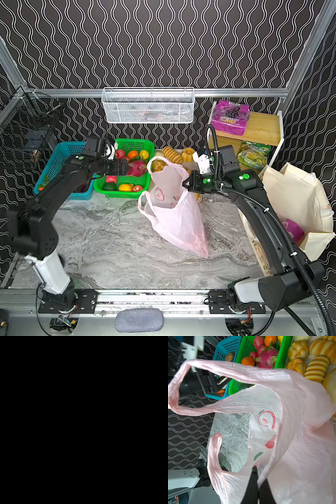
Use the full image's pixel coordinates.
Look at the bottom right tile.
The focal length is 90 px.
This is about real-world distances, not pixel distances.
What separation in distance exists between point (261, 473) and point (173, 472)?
0.489 meters

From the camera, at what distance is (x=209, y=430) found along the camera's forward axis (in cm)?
81.1

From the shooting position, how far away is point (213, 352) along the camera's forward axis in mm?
707

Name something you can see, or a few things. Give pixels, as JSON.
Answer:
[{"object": "pink bag", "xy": [309, 452]}]

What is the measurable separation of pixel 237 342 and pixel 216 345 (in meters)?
0.239

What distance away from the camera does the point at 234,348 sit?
600mm

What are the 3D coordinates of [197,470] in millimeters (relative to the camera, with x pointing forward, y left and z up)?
(484, 262, -229)

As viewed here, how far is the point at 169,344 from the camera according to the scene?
0.539 metres

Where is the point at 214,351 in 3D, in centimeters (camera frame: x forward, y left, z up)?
(65.2, 25.1, 43.8)

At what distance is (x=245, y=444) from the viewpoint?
1.645 ft

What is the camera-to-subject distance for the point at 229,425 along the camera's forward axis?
61.4 centimetres

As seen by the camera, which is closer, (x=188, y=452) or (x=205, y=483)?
(x=205, y=483)

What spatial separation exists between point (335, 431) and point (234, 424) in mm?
474

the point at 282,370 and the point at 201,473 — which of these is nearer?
the point at 282,370

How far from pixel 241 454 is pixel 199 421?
0.439 meters

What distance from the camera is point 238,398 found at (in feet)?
0.527

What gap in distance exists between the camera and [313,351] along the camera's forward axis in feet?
1.045

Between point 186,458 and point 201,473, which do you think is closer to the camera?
point 201,473
